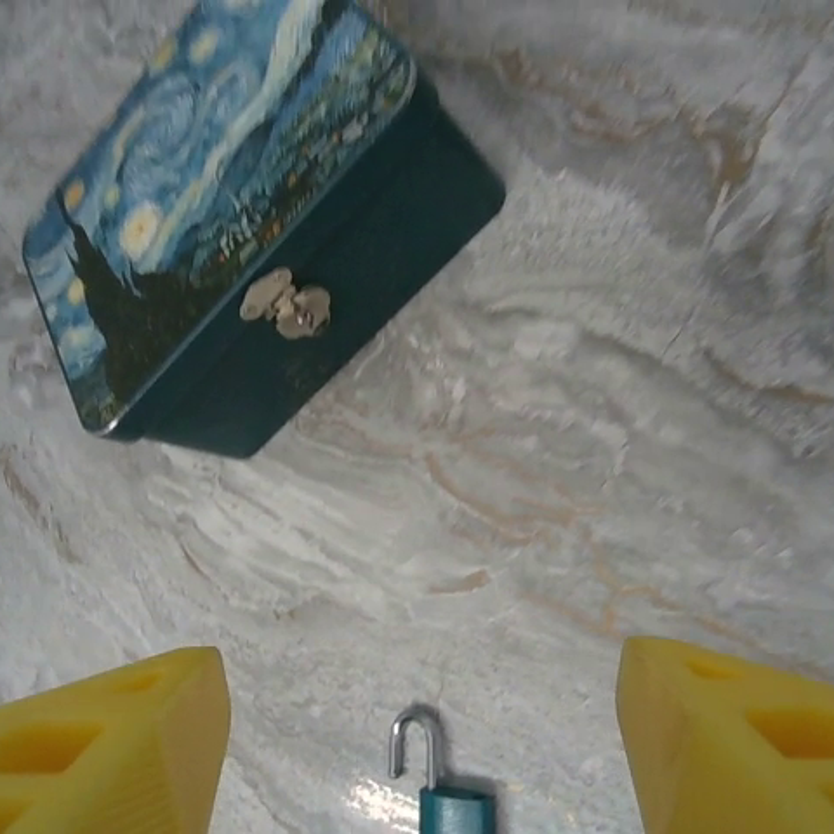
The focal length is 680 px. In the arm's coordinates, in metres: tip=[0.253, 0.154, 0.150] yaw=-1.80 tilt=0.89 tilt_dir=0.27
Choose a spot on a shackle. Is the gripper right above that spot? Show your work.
Shackle: at (412, 739)
Going straight down, the gripper lands at: (651, 647)
Offset right in the picture ≈ -0.086 m
Offset up in the picture ≈ -0.030 m
Picture right, in the arm's axes = (cos(yaw), sin(yaw)) = (cos(-1.80), sin(-1.80)) = (-0.227, -0.974)
Picture up, in the arm's axes = (-sin(yaw), cos(yaw)) = (0.974, -0.227)
Move = offset right · picture right + offset up · picture up = -0.086 · (-0.227, -0.974) + (-0.030) · (0.974, -0.227) = (-0.010, 0.091) m
New position = tip + move = (0.253, 0.154) + (-0.010, 0.091) = (0.243, 0.245) m
Distance to move = √((-0.010)² + 0.091²) = 0.092 m
Lined up (within 0.02 m)? 0.092 ≥ 0.02, so no
